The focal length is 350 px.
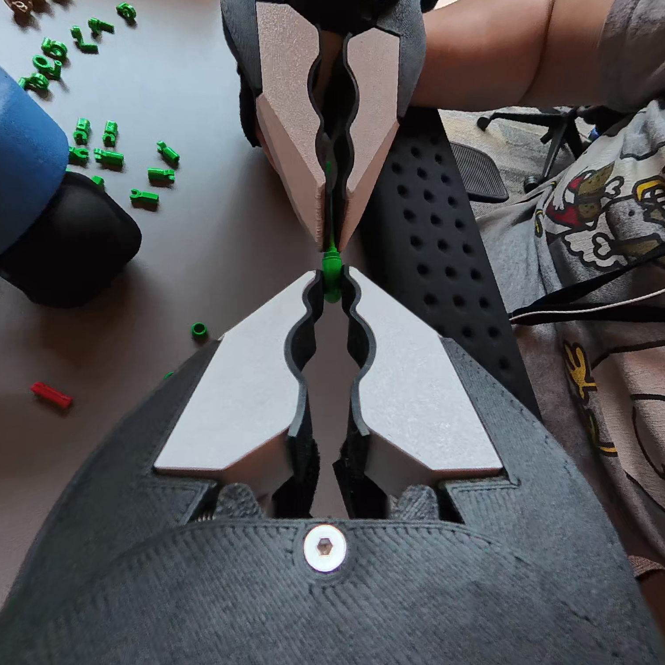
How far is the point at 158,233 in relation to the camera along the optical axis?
0.19m

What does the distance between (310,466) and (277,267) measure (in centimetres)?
11.3

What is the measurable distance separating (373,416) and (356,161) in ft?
0.35

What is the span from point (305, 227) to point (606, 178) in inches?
9.39

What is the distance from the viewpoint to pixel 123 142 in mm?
202

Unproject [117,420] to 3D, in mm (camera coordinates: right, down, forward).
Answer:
(-95, 38, 161)

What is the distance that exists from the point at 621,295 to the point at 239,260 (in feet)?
0.81

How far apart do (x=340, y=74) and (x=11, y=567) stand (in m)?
0.23

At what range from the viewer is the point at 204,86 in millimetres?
237

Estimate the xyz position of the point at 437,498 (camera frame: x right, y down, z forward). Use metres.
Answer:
(0.018, 0.028, 0.064)

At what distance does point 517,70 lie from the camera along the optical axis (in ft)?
0.93

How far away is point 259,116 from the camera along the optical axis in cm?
13.8

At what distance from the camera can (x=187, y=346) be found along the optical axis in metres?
0.18

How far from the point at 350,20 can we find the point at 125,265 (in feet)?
0.50

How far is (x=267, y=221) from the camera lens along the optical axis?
0.22 meters

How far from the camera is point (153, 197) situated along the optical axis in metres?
0.19

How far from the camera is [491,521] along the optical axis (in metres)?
0.06

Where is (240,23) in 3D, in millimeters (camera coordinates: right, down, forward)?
(-36, -122, 129)
